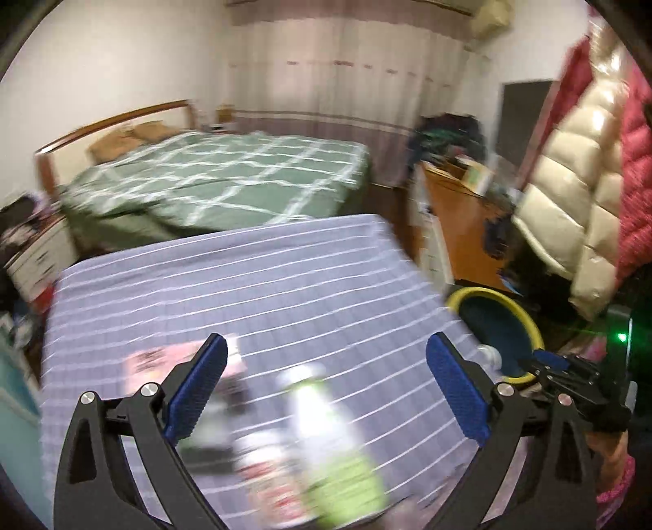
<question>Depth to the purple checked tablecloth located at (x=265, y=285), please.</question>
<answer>14.1 in</answer>
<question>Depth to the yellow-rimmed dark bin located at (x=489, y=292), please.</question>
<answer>18.3 in</answer>
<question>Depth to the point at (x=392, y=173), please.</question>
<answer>109.7 in</answer>
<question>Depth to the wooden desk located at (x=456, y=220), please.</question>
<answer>41.4 in</answer>
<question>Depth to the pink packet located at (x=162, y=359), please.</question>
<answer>8.0 in</answer>
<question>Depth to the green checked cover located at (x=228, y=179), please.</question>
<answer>44.8 in</answer>
